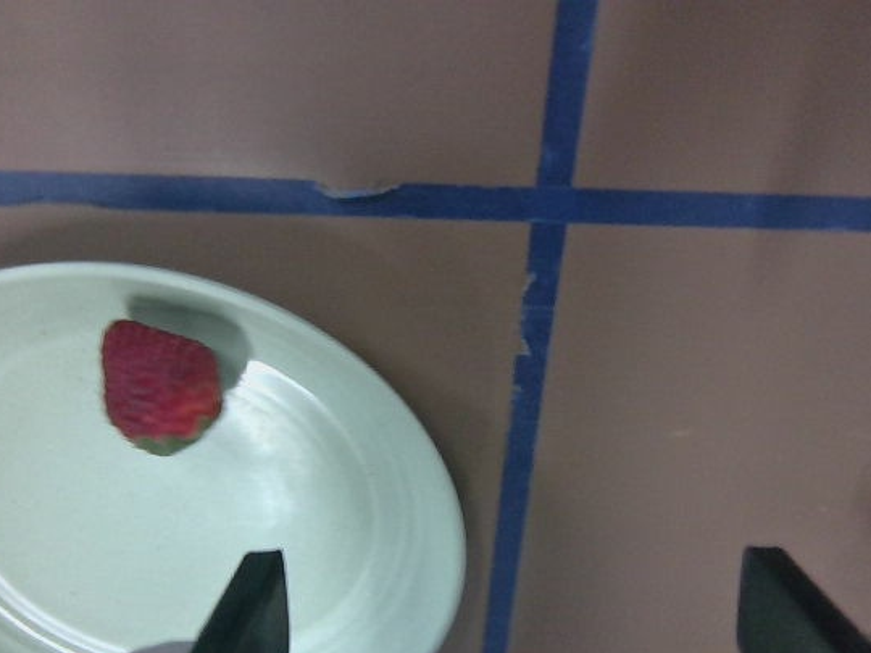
Say someone nudges the plate at (83, 549) straight toward the middle of the picture. Would it slide left or right?
=> right
Is it true that the strawberry at (162, 387) is anywhere but the left half of the image?
=> no
